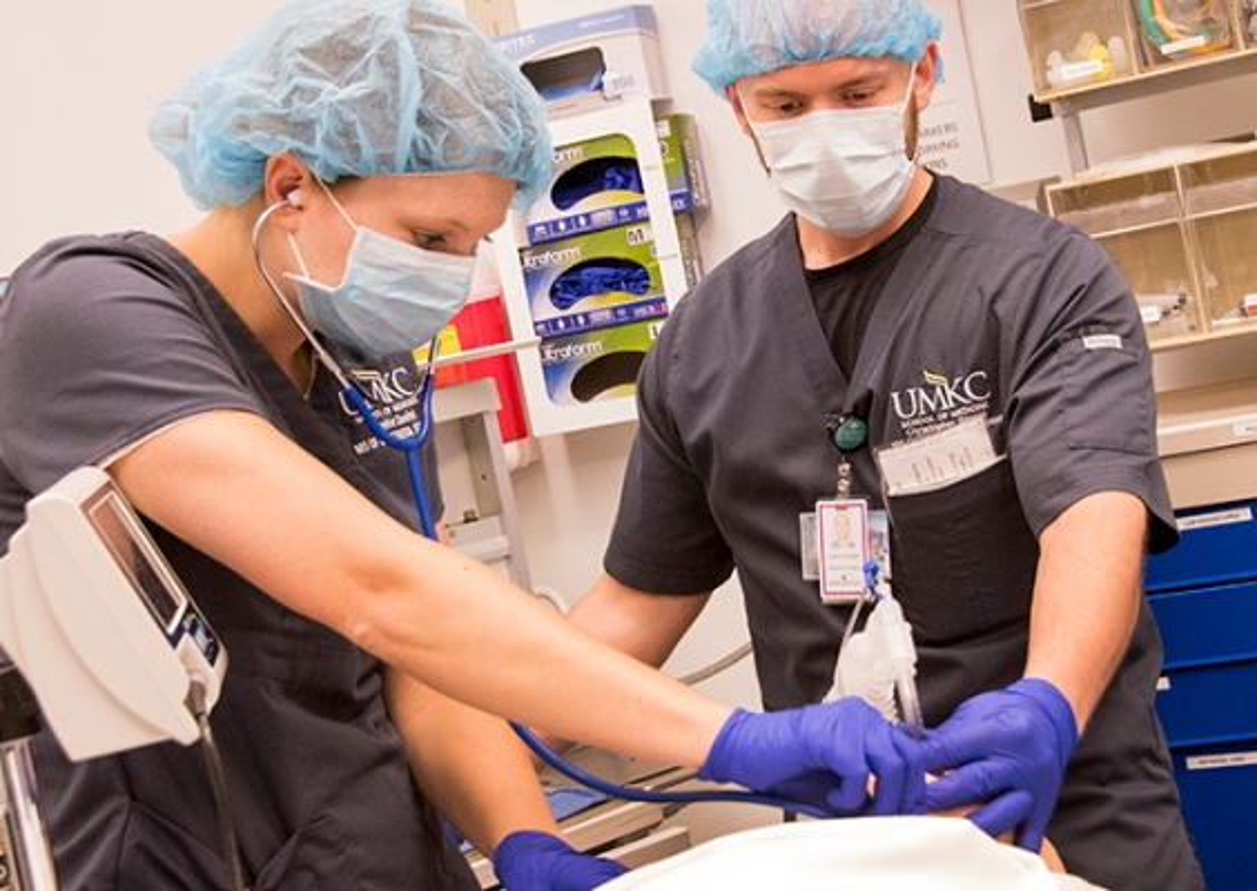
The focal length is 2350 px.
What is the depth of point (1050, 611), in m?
1.905
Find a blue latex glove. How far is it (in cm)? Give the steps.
Pixel: (823, 758)
Edges: (714, 745), (923, 771)
Span in the image = √((923 − 714)² + (771 − 745)²) = 211 px
True span ≈ 14.7 cm
Distance = focal length × true span ÷ span in the image = 2350 × 14.7 ÷ 211 = 163.7 cm
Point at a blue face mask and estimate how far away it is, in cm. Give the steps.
Pixel: (386, 292)
Edges: (299, 297), (469, 288)
Span in the image = √((469 − 299)² + (297 − 288)²) = 170 px
True span ≈ 13.7 cm
Distance = focal length × true span ÷ span in the image = 2350 × 13.7 ÷ 170 = 189.4 cm
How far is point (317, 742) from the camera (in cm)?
180.5
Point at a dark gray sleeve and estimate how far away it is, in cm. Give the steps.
Pixel: (1082, 388)
Edges: (1059, 239), (1151, 549)
Span in the image = √((1151 − 1059)² + (549 − 239)²) = 323 px
True span ≈ 27.3 cm
Distance = focal length × true span ÷ span in the image = 2350 × 27.3 ÷ 323 = 198.6 cm
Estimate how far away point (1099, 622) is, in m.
1.889
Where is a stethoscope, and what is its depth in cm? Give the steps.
Pixel: (431, 533)
Edges: (252, 230), (676, 800)
Span in the image = √((676 − 252)² + (800 − 230)²) = 710 px
True span ≈ 57.3 cm
Distance = focal length × true span ÷ span in the image = 2350 × 57.3 ÷ 710 = 189.7 cm
